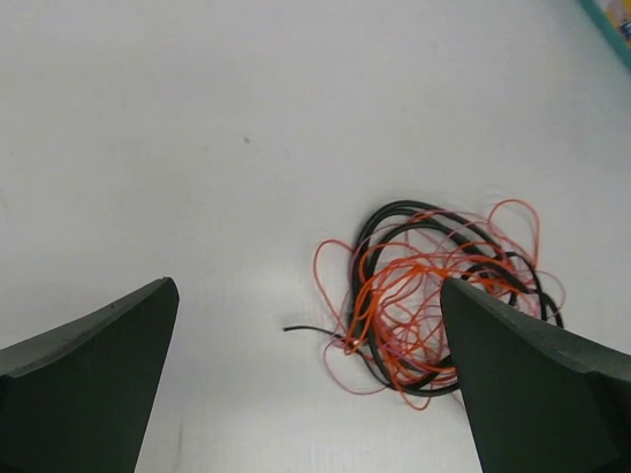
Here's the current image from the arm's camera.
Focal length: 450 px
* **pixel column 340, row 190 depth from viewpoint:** 36.3 cm
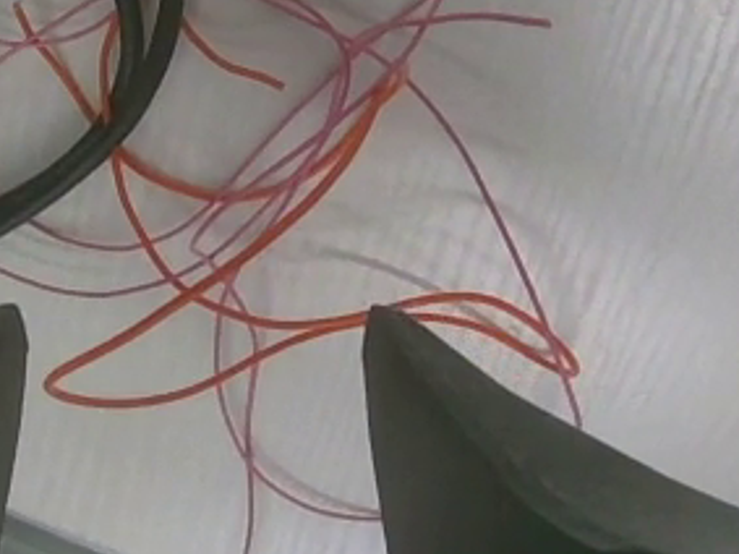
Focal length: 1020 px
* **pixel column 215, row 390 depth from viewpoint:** 25.7 cm
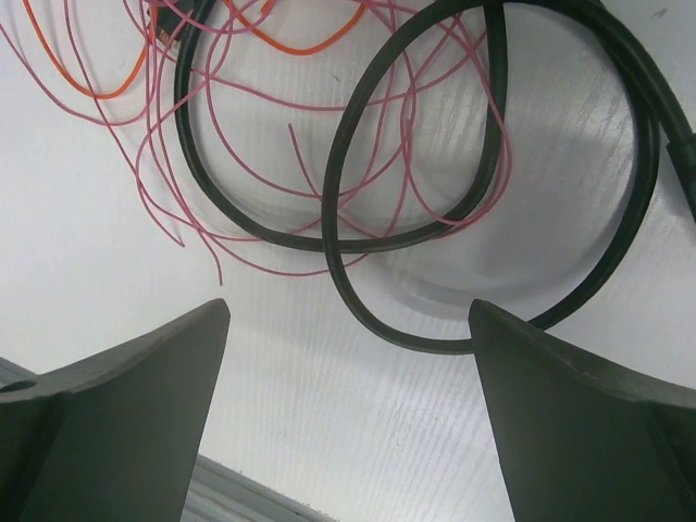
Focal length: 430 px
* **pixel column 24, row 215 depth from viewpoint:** 23.3 cm
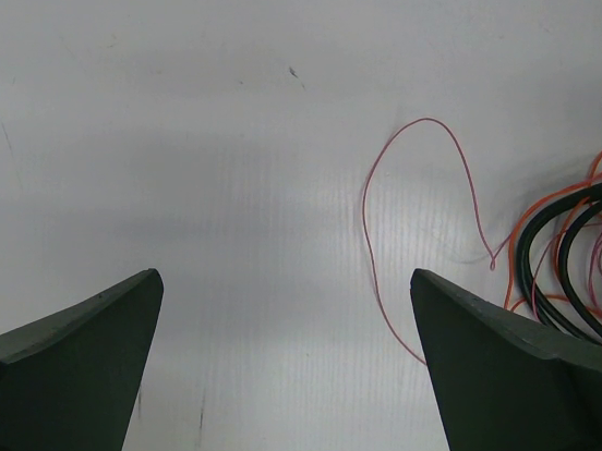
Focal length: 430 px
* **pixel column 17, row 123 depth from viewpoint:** 26.3 cm
